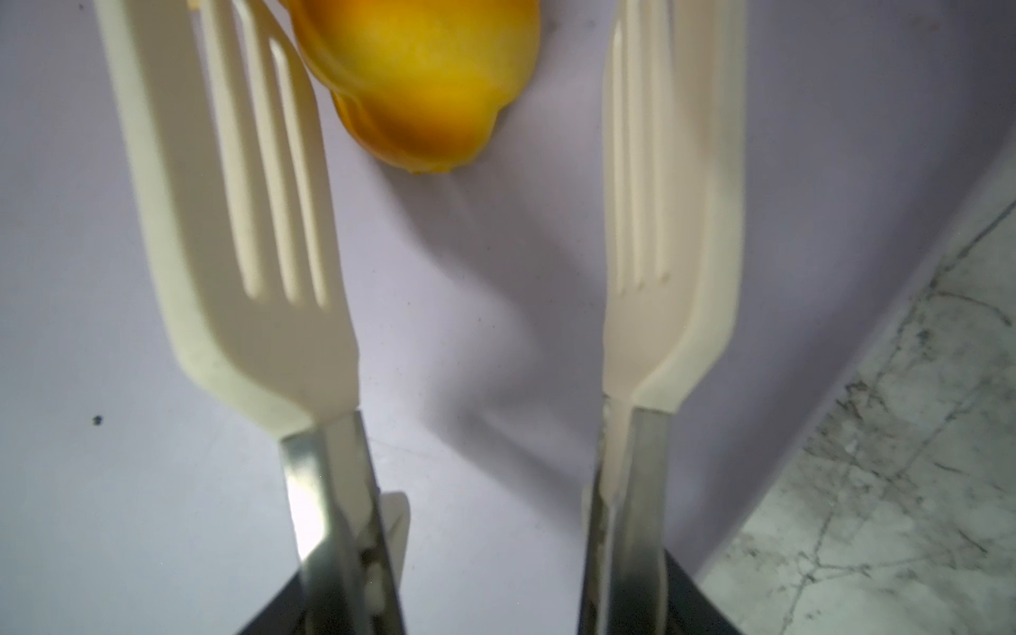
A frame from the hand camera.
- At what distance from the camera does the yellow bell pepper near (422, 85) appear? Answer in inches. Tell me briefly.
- It's about 3.1 inches away.
